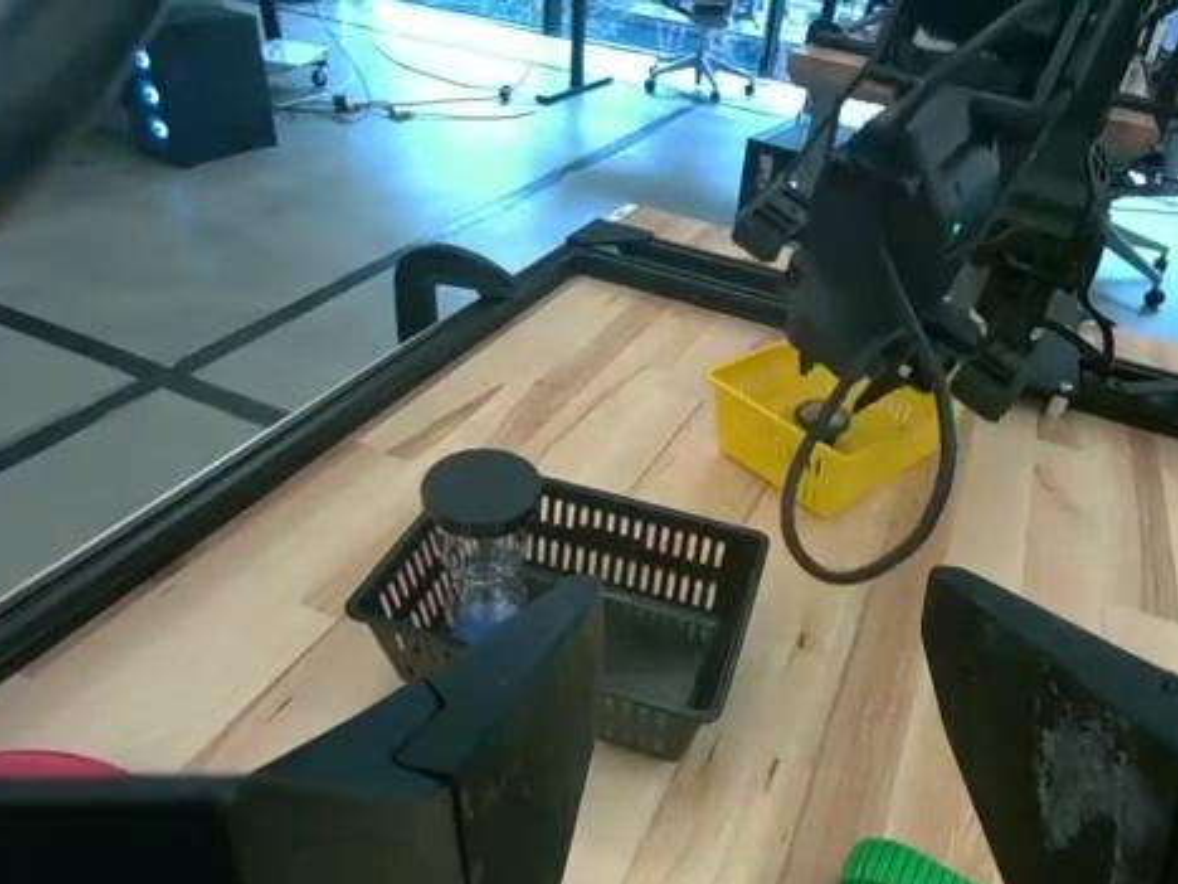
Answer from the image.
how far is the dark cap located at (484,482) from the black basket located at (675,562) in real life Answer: 0.12 m
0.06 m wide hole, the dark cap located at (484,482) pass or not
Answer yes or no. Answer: yes
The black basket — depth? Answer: 0.40 m
